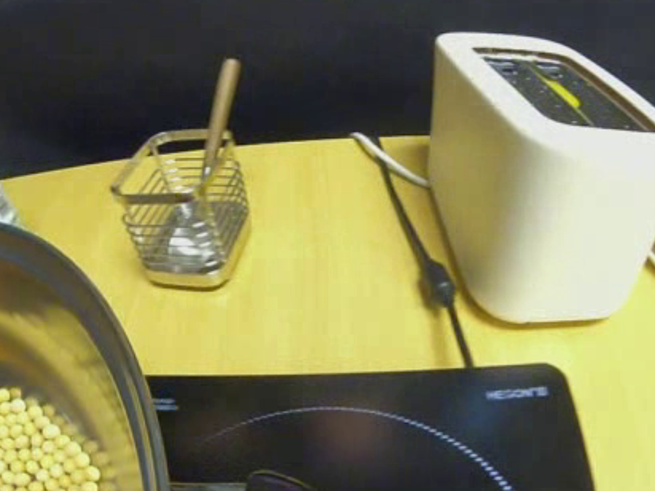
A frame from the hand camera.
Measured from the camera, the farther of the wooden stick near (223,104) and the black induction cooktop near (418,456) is the wooden stick.
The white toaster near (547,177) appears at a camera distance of 0.27 metres.
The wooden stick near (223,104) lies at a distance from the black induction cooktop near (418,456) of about 0.33 metres.
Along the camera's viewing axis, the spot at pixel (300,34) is 0.63 metres out.
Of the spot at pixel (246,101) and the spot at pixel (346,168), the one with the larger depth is the spot at pixel (246,101).
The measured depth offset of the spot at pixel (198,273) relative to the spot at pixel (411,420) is 0.15 metres.
